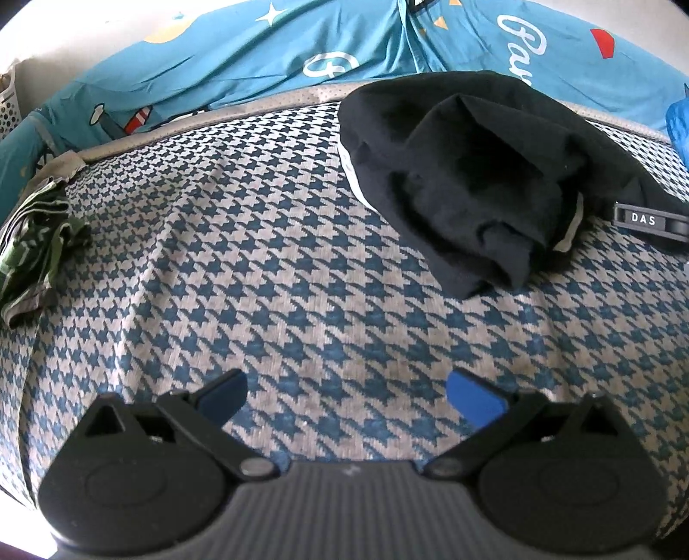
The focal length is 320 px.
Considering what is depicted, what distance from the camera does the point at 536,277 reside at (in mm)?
195

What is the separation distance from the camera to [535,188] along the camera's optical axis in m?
0.177

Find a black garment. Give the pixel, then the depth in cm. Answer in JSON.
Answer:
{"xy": [465, 172], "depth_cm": 16.3}

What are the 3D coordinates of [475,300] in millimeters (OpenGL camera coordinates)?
(77, -2, -192)

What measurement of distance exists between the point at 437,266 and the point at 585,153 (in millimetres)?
137

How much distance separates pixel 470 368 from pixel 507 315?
44mm

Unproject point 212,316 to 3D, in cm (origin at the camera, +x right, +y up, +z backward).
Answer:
(-9.4, -1.3, -20.2)

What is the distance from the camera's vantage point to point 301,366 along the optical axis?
0.583ft

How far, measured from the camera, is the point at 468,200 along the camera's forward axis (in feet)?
0.538

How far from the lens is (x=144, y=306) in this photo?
0.665 ft

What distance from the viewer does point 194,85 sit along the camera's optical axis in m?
0.356

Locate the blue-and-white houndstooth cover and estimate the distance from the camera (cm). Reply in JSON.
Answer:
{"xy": [258, 267], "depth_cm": 22.3}

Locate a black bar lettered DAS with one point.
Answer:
(646,219)

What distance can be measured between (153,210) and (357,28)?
13.48 inches

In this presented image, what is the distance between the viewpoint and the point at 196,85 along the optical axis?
35.7cm

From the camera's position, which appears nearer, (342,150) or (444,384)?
(444,384)

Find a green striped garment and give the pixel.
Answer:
(34, 250)

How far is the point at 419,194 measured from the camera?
0.641ft

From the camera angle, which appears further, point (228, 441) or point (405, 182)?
point (405, 182)

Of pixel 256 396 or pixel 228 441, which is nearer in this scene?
pixel 228 441

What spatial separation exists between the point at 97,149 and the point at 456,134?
567 mm
